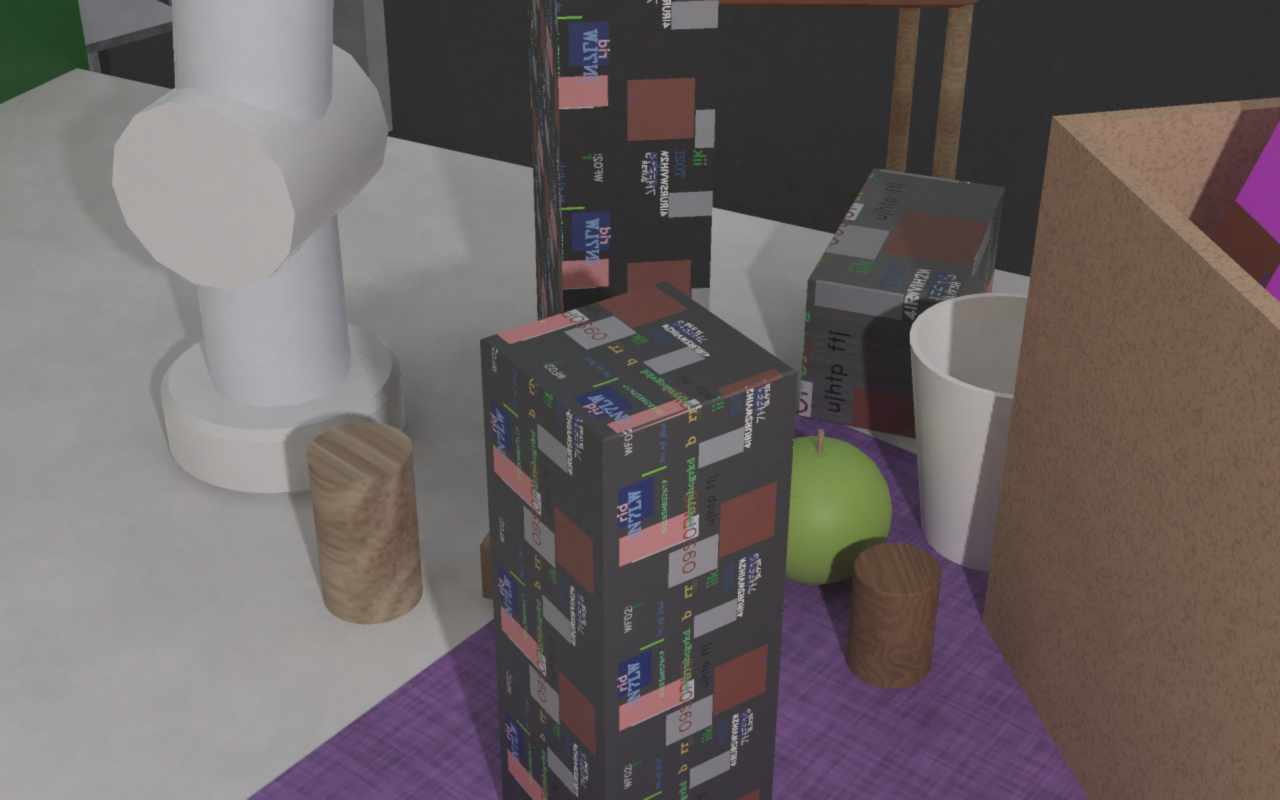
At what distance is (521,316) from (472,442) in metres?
0.123

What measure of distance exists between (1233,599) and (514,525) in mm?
214

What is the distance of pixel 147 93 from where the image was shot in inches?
46.82

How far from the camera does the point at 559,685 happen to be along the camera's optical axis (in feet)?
1.779

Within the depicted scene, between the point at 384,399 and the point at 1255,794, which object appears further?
the point at 384,399

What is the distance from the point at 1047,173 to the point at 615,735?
24.4 cm

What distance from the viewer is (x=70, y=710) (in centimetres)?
66.4

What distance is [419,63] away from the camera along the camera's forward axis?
3046mm

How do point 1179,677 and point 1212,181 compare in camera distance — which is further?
point 1212,181

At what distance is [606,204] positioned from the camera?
67.6 cm

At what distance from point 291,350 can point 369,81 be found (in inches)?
4.86

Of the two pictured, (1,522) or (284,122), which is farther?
(1,522)

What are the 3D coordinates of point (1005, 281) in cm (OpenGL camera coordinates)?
(20.2, 6.5, -96.3)

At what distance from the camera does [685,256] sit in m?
0.692

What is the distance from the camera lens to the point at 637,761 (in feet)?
1.770

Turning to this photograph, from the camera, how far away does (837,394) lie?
32.57 inches

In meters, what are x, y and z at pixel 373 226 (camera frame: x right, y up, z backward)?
(-0.155, 0.101, -1.018)
